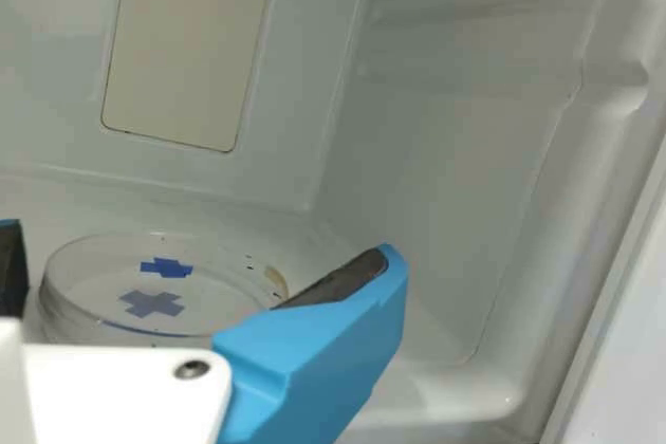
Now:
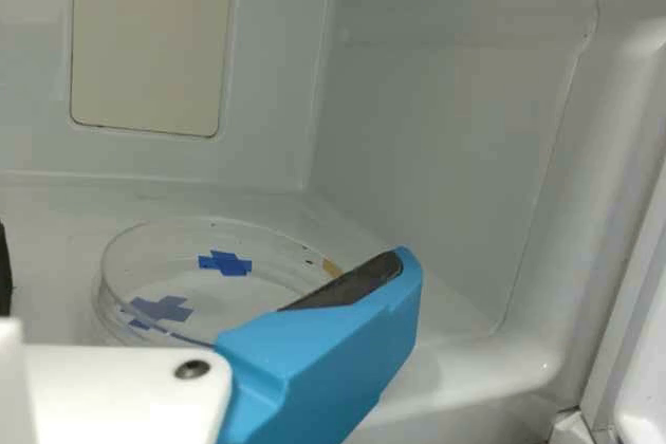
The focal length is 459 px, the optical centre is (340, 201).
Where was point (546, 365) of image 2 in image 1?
[508, 399]
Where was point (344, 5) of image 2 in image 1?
[364, 43]
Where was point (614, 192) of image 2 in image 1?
[582, 241]
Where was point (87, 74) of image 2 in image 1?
[121, 84]
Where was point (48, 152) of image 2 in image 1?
[76, 151]
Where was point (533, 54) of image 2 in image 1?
[523, 107]
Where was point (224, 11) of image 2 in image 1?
[253, 38]
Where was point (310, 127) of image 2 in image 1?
[321, 152]
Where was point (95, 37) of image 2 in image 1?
[133, 52]
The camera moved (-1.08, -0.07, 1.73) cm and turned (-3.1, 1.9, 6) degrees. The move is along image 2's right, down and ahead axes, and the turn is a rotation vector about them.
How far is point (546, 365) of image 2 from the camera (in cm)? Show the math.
In image 1: (508, 399)
Lens distortion: small
With the camera's turn undone = (508, 399) rotated by (3.1, -1.9, -6) degrees = (506, 351)
Shift in x = 506 − 546 = -40 px
Pixels from centre = 506 − 340 = 166 px
Depth = (focal length × move right − pixels from centre × move ahead) / shift = (459 × (-1.08) − 166 × 1.73) / (-40) = (-495.72 − 287.18) / (-40) = -782.9 / (-40) = 19.6 cm
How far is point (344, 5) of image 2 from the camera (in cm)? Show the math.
In image 1: (364, 43)
Lens distortion: small
With the camera's turn undone = (364, 43) rotated by (3.1, -1.9, -6) degrees = (331, 14)
Shift in x = 331 − 344 = -13 px
Pixels from centre = 331 − 340 = -9 px
Depth = (focal length × move right − pixels from centre × move ahead) / shift = (459 × (-1.08) − (-9) × 1.73) / (-13) = (-495.72 − (-15.57)) / (-13) = -480.15 / (-13) = 36.9 cm
